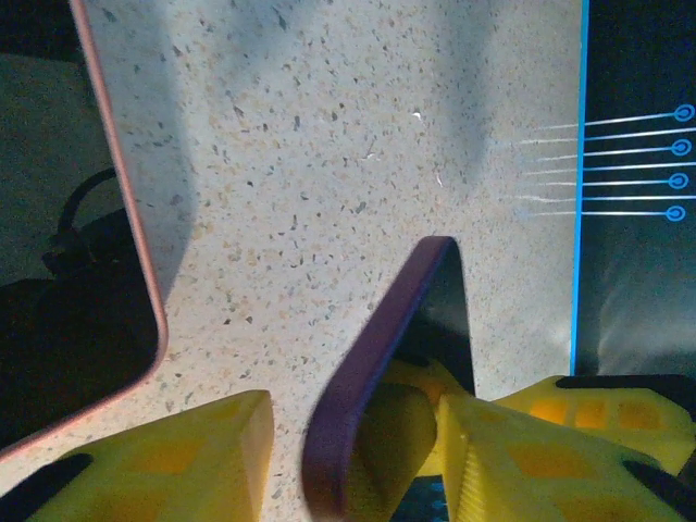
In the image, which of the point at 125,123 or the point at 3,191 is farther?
the point at 125,123

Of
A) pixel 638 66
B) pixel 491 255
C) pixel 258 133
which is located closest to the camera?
pixel 258 133

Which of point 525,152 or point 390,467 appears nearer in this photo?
point 390,467

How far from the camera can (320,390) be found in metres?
0.168

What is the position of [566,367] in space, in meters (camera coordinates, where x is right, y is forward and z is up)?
(0.264, 0.508, -0.129)

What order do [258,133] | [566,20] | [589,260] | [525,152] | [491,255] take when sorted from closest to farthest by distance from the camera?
[258,133], [491,255], [525,152], [566,20], [589,260]

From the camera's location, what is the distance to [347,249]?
174mm

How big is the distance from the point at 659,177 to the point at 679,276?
11.8 cm

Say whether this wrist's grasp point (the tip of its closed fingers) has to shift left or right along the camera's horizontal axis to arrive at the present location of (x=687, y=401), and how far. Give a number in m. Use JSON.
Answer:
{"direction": "right", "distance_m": 0.094}

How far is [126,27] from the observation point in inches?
4.05

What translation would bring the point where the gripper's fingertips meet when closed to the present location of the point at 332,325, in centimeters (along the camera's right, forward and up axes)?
(-0.8, 7.8, 0.8)

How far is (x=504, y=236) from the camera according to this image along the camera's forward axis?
311 mm

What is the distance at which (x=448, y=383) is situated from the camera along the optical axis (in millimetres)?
100

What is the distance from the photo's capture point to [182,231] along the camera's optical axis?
118mm

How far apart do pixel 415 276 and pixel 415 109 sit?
146 mm

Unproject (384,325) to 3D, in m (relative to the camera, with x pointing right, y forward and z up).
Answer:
(0.006, 0.073, -0.011)

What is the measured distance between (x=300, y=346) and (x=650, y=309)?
526 mm

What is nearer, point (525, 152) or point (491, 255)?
point (491, 255)

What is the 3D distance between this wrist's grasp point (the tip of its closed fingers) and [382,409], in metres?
0.026

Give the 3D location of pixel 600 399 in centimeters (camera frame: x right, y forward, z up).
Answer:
(7.7, 12.7, -4.2)

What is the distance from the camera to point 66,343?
8.9 cm

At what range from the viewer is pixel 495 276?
0.304 meters

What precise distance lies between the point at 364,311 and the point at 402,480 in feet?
0.353

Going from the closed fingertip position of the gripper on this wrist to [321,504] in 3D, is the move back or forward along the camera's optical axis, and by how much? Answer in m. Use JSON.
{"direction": "back", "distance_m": 0.037}

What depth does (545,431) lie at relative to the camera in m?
0.070

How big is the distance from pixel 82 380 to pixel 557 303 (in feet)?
1.494

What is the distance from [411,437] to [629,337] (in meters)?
0.570
